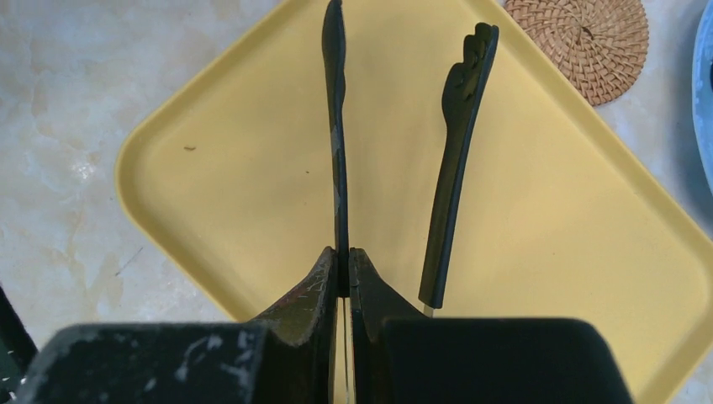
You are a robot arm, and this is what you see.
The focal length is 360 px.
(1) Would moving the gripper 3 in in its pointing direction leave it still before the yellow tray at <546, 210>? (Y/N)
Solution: N
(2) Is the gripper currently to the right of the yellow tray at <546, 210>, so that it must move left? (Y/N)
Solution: N
